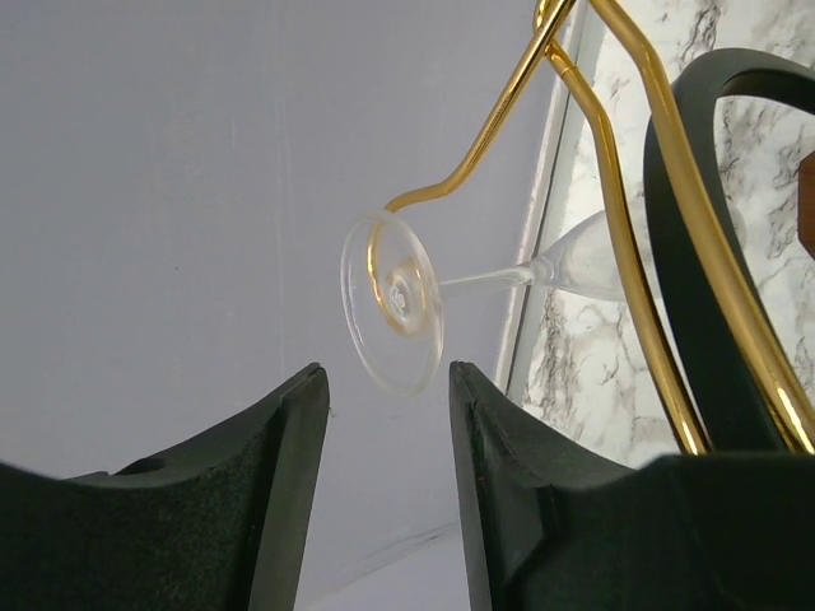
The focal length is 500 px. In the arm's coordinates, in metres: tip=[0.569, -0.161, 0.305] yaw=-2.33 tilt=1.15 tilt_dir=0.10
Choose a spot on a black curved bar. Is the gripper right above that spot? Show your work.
Black curved bar: pixel (726, 391)
Going straight down, the gripper lands at: (806, 285)
Gap right in the picture ≈ 0.095 m (as if seen from straight overhead; perspective puts the point's pixel left of the landing spot)
Gap up in the picture ≈ 0.028 m (as if seen from straight overhead; perspective puts the point's pixel below the landing spot)
Picture right, in the arm's axes = (cos(yaw), sin(yaw)) = (cos(-2.33), sin(-2.33)) = (-0.688, -0.725)
Picture up, in the arm's axes = (-sin(yaw), cos(yaw)) = (0.725, -0.688)
Move = gap right × picture right + gap up × picture up = 0.095 × (-0.688, -0.725) + 0.028 × (0.725, -0.688) = (-0.045, -0.088) m
Target = tip + move = (0.569, -0.161) + (-0.045, -0.088) = (0.524, -0.249) m
Length of the move = √((-0.045)² + (-0.088)²) = 0.099 m
Lined up (within 0.02 m)? 0.099 ≥ 0.02, so no
